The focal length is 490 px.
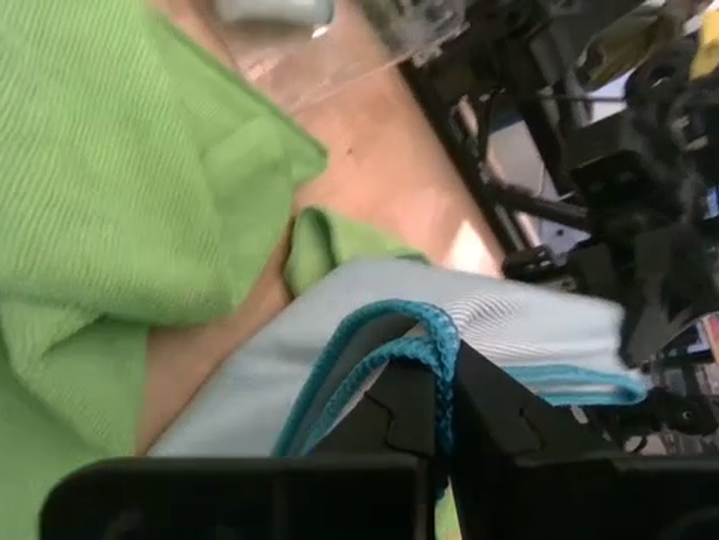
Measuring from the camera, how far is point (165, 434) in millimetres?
194

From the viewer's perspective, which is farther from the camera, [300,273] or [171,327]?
[300,273]

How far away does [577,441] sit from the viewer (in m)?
0.058

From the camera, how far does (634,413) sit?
741 millimetres

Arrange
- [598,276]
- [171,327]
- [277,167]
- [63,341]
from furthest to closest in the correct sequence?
1. [598,276]
2. [277,167]
3. [171,327]
4. [63,341]

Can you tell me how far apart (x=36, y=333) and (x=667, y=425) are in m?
0.826

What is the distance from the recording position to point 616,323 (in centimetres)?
24.5

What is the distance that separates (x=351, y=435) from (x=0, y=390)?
13.6 centimetres

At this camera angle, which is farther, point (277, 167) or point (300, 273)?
point (300, 273)

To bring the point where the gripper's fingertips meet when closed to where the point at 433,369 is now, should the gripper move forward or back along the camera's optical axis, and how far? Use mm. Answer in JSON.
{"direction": "back", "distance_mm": 23}

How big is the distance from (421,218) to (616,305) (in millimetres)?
221

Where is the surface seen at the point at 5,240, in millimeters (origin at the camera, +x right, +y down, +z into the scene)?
(-112, -9, 160)

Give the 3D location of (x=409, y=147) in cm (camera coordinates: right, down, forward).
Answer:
(5.0, -12.1, 48.0)

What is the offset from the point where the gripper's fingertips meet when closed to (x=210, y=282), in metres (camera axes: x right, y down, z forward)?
(-0.076, -0.015, 0.090)

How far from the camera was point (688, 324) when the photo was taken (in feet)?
0.844

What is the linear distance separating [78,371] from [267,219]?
109 mm

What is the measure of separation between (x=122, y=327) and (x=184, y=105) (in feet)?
0.337

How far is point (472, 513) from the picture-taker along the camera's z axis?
75mm

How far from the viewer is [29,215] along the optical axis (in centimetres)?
16.7

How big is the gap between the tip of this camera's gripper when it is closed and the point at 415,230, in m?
0.331

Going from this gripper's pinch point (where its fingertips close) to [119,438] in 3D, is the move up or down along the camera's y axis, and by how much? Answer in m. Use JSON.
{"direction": "down", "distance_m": 0.037}

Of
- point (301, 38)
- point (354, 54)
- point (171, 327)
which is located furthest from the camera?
point (354, 54)

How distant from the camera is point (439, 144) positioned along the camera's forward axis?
55.2cm

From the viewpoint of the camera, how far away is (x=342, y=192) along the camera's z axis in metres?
0.357

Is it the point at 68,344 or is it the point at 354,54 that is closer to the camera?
the point at 68,344

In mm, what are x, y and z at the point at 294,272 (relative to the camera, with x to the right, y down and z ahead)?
(-37, 1, 281)

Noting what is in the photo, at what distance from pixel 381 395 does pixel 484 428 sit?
0.017 m
